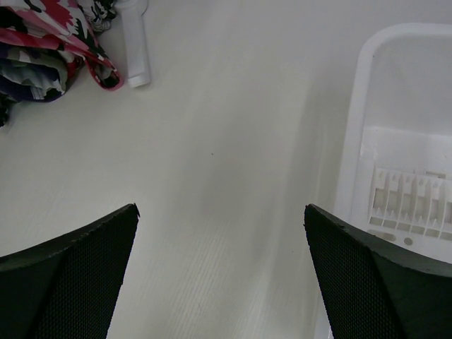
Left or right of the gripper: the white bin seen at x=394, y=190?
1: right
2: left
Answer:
1: right
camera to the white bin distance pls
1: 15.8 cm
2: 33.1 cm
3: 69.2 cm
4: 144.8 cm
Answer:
2: 33.1 cm
